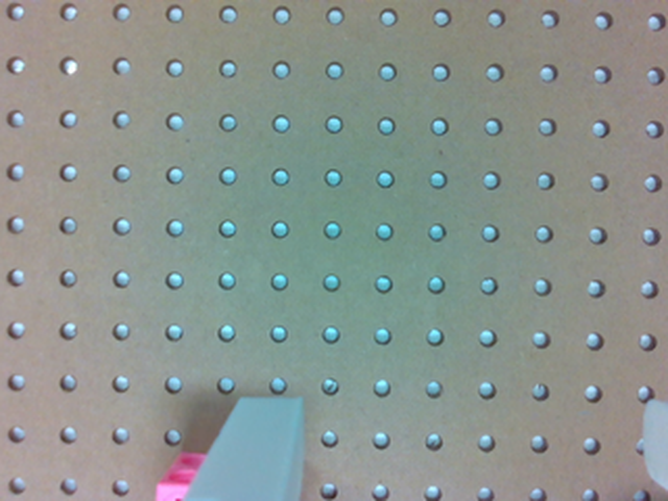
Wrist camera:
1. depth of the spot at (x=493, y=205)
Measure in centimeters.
The camera is 29.9 centimeters from the spot at (x=493, y=205).
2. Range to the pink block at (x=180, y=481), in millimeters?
I'd say 272 millimeters.
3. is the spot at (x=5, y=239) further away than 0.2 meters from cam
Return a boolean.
true
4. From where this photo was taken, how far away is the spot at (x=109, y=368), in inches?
Somewhere near 11.9 inches.
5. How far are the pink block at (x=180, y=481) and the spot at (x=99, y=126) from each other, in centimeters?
That's roughly 16.3 centimeters.
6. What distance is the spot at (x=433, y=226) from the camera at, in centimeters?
30.1 centimeters or so.
